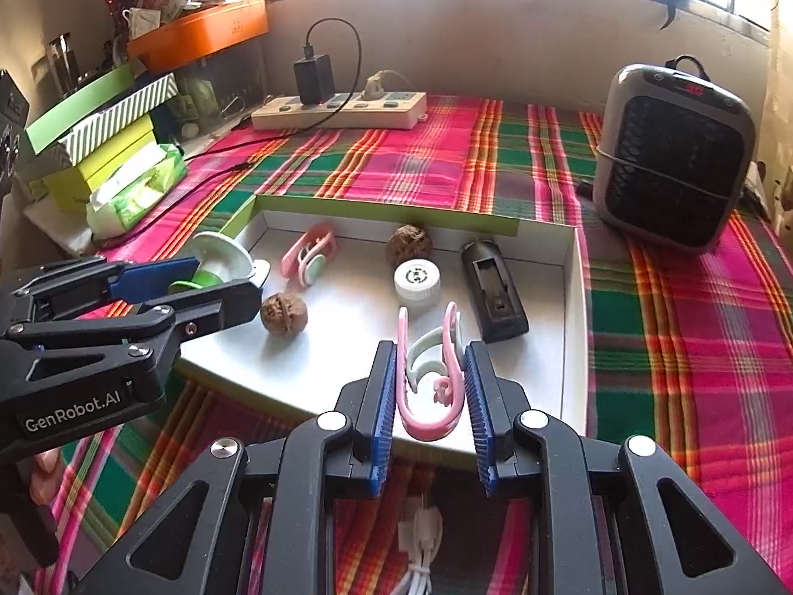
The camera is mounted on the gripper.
### If the pink clip slid steadily leftward across the picture while the grey heater stayed put, would their side-to-side gap shrink at first?
no

### Which side edge of the image is the power strip not nearer to than the grey heater, left or right?
right

### Which side of the photo is the tissue pack on, right or left?
left

### Suppose the black block at 494,297 and the tissue pack trade spots. Would the black block at 494,297 then be the one farther left in the image?
yes

### If an ultrasonic sensor beside the lens pinged both, which echo would return last: the tissue pack or the pink clip?
the tissue pack

### If this shot were printed on clear film and looked at from the front, would the black block at 494,297 appear on the left or right of the power strip?
right

